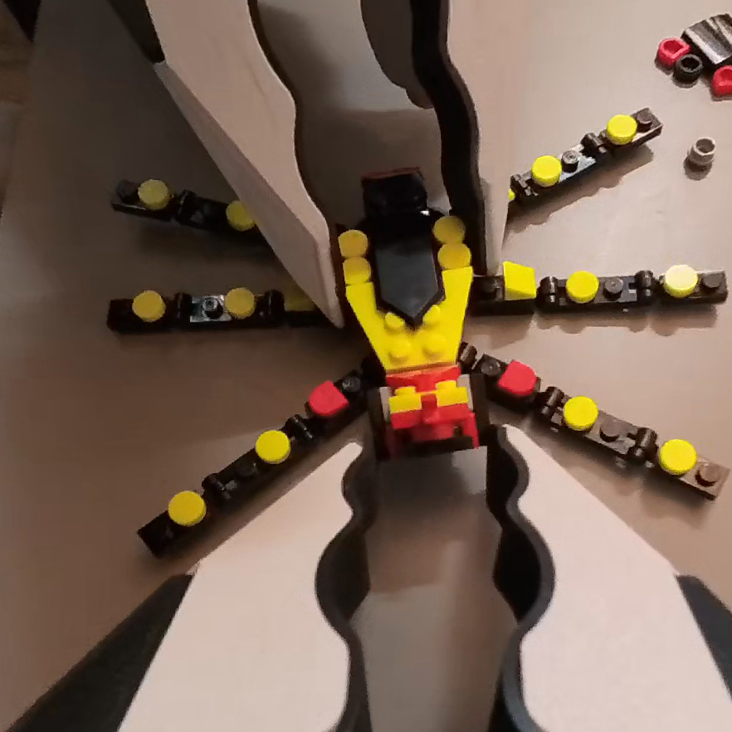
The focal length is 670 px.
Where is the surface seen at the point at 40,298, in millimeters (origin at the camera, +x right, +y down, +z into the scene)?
(-88, -14, 206)

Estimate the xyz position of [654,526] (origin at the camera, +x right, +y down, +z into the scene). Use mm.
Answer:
(69, 39, 146)

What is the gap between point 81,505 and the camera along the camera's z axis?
17.2cm

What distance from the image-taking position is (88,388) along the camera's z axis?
0.189m

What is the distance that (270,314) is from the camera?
186 millimetres

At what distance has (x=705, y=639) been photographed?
2.88 inches

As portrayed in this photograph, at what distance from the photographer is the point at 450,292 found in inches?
6.47

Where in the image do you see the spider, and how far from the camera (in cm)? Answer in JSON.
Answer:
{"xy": [407, 320], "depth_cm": 16.1}

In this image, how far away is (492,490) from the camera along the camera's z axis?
0.419 ft

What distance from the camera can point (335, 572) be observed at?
95 mm

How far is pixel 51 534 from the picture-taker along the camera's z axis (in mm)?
169
